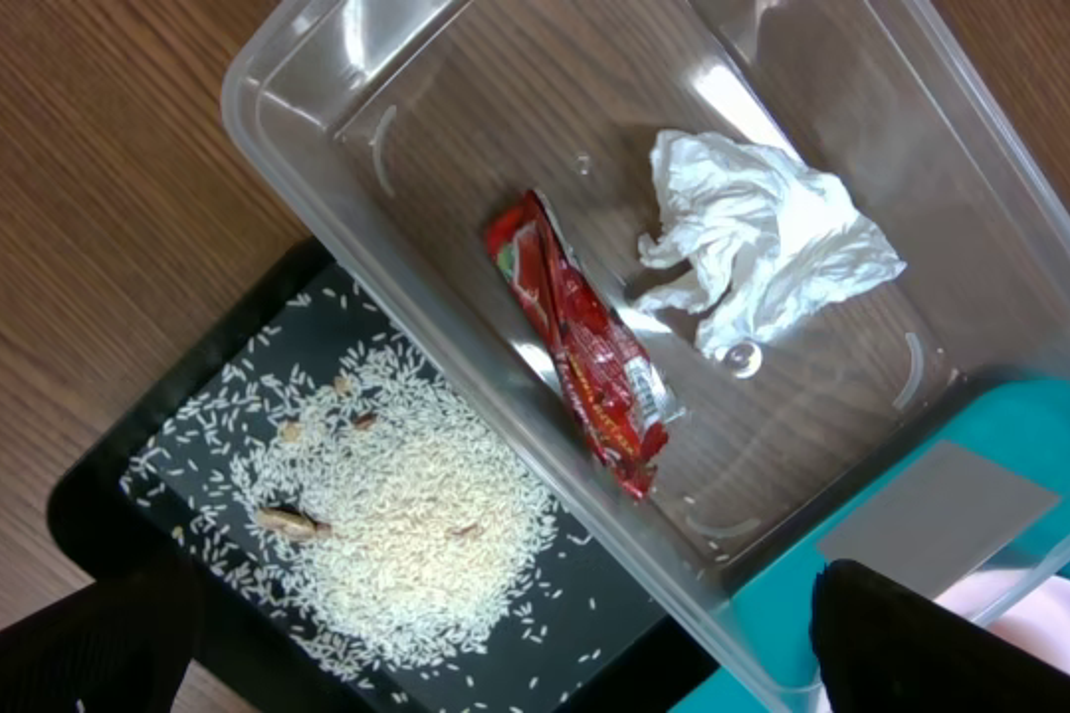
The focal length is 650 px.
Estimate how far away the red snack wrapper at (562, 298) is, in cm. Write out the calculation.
Actual span ≈ 13.5 cm
Opposite edges: (512, 207), (655, 465)
Span in pixels = √((655 - 512)² + (465 - 207)²) = 295 px
Depth = focal length × actual span / span in pixels = 650 × 13.5 / 295 = 29.7 cm
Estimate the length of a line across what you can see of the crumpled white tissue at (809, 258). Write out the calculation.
Actual span ≈ 10.9 cm
Opposite edges: (643, 236), (902, 271)
Span in pixels = √((902 - 643)² + (271 - 236)²) = 261 px
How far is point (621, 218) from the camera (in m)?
0.295
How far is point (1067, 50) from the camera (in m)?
0.297
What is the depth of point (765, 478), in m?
0.328
